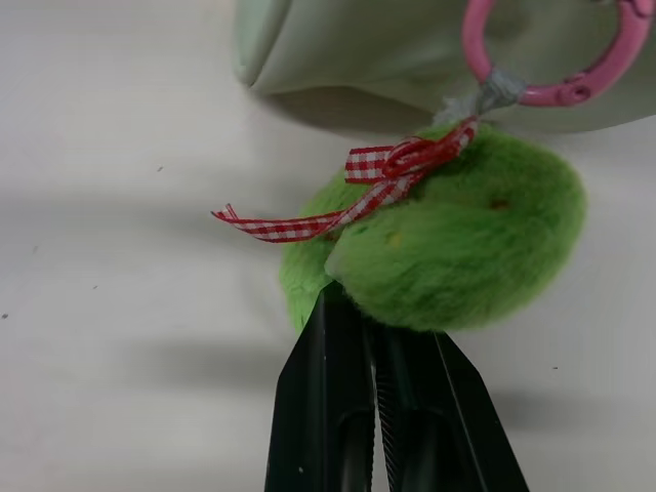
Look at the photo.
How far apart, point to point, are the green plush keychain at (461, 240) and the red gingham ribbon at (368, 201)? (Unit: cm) Just about 1.8 cm.
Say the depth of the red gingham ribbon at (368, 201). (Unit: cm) Depth: 7.1 cm.
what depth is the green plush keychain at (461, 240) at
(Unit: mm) The green plush keychain at (461, 240) sits about 62 mm away.
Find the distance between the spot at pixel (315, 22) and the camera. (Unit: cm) Estimated at 8.4 cm.
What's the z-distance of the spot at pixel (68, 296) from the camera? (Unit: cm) Roughly 10.3 cm from the viewpoint.
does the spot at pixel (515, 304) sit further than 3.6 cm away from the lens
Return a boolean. true
